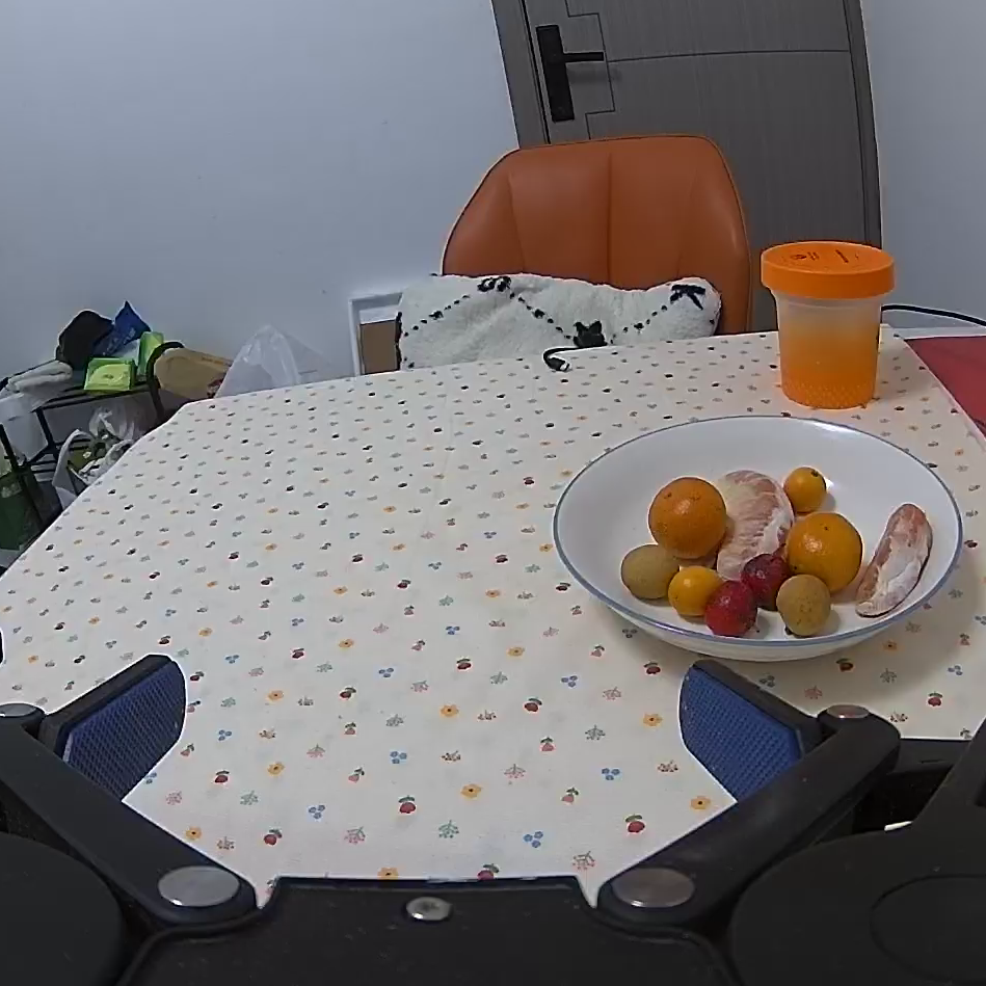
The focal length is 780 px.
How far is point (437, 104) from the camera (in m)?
1.699
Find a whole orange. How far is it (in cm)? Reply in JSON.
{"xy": [686, 515], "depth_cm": 36.8}
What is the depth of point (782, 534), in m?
0.360
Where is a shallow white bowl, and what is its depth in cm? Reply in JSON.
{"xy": [871, 473], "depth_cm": 37.7}
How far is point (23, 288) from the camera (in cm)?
207.5
